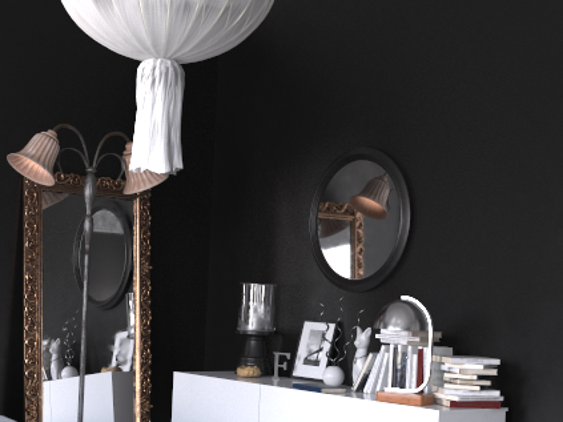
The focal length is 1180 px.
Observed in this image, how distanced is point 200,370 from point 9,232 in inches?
73.0

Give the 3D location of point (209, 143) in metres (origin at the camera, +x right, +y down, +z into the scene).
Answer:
(-0.53, -0.50, 8.84)

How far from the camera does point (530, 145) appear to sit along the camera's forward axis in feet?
21.8

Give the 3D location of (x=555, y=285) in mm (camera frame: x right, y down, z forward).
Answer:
(1490, 406, 6419)

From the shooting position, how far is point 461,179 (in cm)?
700

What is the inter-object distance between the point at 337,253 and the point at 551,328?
68.7 inches

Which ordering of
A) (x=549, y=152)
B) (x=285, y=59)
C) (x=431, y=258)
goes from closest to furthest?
(x=549, y=152) → (x=431, y=258) → (x=285, y=59)

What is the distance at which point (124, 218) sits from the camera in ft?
27.2

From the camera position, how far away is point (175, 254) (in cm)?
861

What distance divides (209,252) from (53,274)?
4.51 feet

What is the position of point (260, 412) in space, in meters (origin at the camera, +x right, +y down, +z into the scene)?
(-0.13, 1.24, 7.20)

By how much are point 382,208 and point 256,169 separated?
135 cm

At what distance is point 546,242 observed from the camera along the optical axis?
6.49 m

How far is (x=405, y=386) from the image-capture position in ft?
22.1

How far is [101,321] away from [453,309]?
8.24ft

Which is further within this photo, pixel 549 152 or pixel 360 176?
pixel 360 176

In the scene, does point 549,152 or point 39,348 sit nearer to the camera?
point 549,152

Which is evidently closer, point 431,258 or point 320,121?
point 431,258

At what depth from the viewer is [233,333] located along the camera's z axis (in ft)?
27.9

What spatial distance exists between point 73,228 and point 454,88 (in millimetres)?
2718

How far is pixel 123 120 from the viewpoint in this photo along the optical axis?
27.4 feet

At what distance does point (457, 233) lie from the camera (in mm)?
6985

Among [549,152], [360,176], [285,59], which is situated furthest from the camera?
[285,59]
